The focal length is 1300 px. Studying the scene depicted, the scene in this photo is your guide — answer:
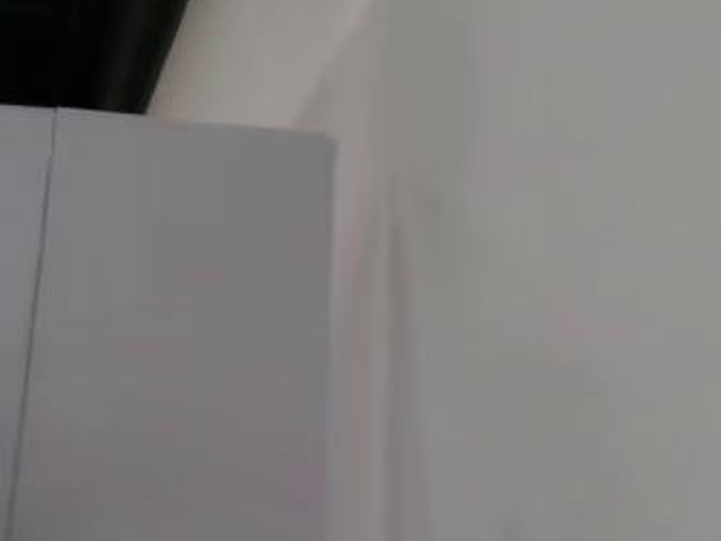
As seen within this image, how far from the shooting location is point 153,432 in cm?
165.9

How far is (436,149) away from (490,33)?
179 millimetres

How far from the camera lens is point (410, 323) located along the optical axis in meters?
1.563

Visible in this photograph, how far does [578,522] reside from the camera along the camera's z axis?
1.073m

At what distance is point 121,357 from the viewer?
1.688m

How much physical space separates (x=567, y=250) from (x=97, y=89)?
4.106 metres

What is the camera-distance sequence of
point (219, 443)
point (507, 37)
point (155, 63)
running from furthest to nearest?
1. point (155, 63)
2. point (219, 443)
3. point (507, 37)

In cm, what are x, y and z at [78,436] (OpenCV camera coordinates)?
(-34.6, 20.6, 165.3)

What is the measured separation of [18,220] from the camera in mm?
1741

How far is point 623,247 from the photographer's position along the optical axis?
1051mm

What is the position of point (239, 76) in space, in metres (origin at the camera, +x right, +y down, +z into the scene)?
(-0.269, -0.434, 2.940)

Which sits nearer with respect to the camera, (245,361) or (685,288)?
(685,288)

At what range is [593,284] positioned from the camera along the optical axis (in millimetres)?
1096

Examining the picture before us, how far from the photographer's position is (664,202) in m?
0.991

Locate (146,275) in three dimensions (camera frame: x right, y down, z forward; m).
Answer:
(-0.276, 0.007, 1.725)

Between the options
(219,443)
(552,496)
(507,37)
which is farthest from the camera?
(219,443)

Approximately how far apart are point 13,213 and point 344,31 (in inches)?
23.66

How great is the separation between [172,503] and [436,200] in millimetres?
499

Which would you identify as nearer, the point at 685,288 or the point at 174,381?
the point at 685,288

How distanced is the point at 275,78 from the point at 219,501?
110.9cm

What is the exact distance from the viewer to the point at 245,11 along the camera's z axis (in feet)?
9.703

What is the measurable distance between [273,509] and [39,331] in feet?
1.221

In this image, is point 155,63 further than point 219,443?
Yes
